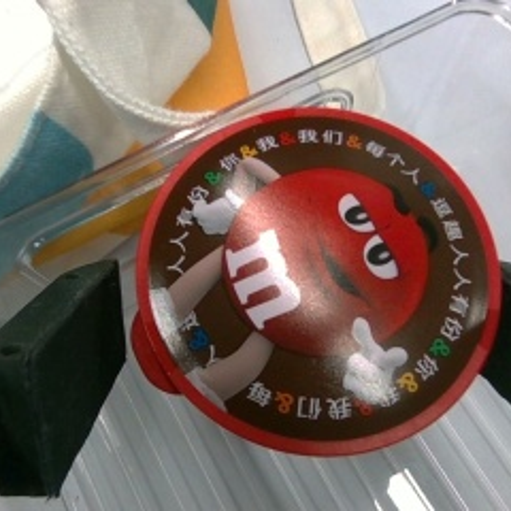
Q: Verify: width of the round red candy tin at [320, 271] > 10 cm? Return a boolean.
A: false
